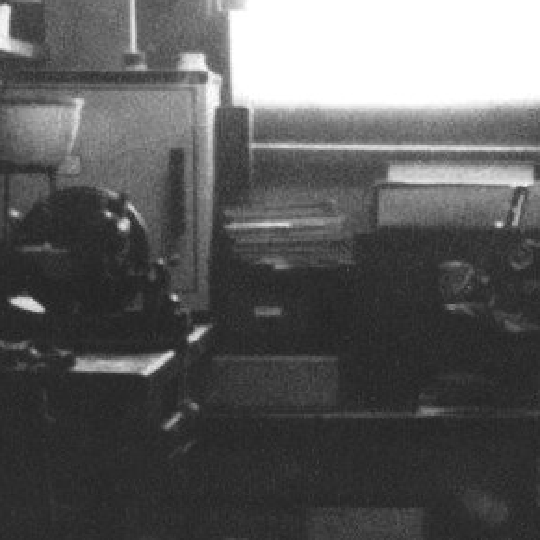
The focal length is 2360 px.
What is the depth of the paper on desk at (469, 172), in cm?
584.4
